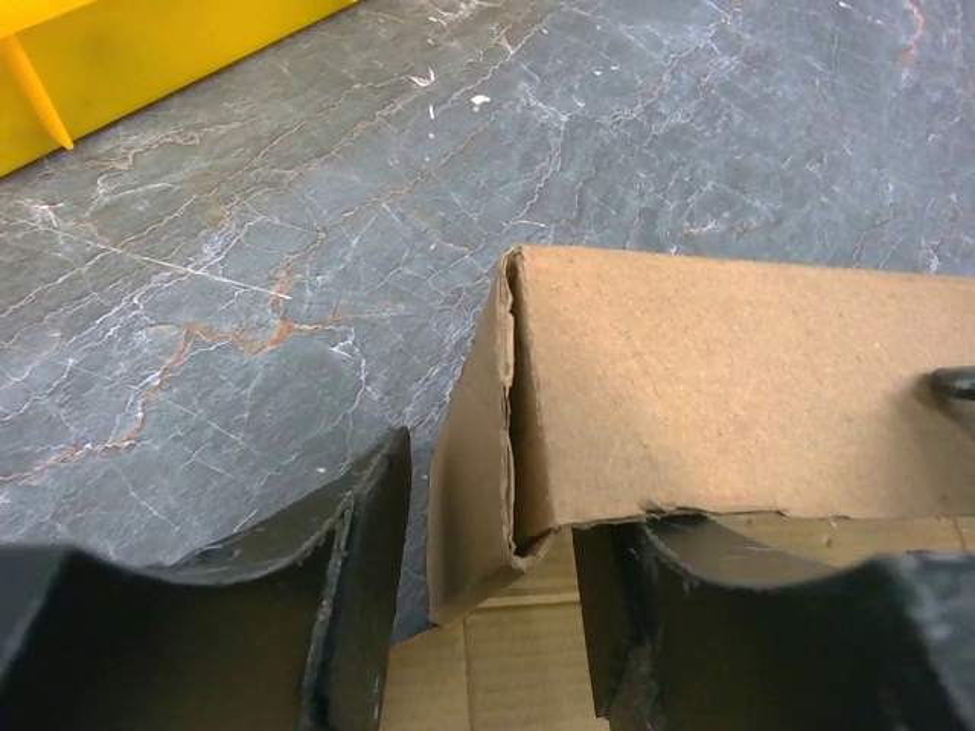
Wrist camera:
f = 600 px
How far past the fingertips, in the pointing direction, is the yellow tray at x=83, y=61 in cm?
9.9
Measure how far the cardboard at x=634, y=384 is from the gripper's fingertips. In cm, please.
6.0
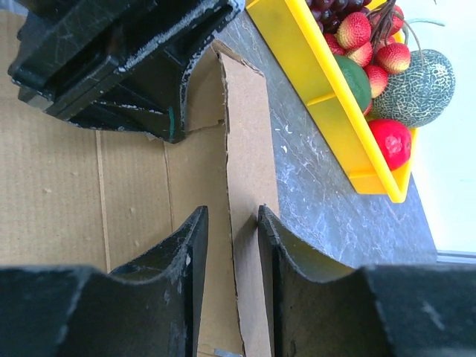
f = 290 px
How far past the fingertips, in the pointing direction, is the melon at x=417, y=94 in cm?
24.9
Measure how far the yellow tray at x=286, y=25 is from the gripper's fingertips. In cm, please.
22.3
